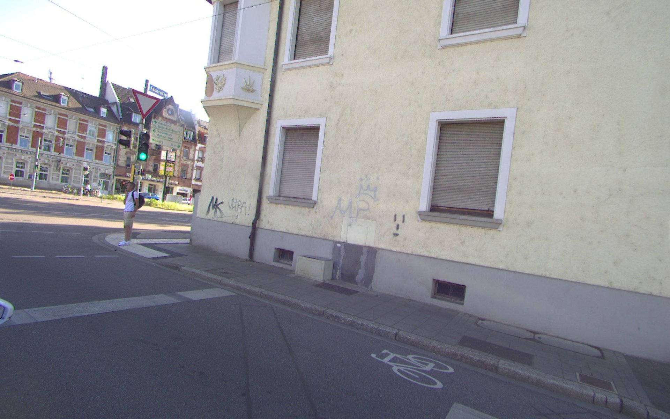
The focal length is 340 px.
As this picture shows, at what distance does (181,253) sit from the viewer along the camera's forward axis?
29.8 feet

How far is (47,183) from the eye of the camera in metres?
47.4

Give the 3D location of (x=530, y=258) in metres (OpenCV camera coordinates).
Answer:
(3.29, 0.64, 5.82)

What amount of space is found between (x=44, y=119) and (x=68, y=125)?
2822 mm

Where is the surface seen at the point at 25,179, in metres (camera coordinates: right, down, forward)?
(-41.05, -5.01, 45.48)

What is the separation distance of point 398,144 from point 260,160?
12.8ft

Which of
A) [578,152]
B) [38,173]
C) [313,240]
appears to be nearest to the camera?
[578,152]

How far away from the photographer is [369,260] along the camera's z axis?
7303 millimetres

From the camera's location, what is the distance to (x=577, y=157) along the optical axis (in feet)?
18.3

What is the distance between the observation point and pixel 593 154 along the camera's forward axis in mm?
5465

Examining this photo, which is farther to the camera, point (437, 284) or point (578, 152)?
point (437, 284)

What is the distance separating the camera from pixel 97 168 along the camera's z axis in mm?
52411

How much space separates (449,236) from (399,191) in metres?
1.34

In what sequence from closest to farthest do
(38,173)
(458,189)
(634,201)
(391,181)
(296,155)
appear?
(634,201) → (458,189) → (391,181) → (296,155) → (38,173)

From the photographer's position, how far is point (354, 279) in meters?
7.42

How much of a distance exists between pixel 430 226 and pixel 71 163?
59.1 m

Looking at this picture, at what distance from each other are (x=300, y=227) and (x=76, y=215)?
13293 millimetres

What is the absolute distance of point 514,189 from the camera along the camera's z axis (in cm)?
601

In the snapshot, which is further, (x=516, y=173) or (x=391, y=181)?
(x=391, y=181)

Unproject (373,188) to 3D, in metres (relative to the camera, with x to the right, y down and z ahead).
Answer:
(0.80, -0.64, 7.41)

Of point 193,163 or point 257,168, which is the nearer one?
point 257,168

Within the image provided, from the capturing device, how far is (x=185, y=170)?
214ft

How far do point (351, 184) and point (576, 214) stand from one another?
4190 millimetres
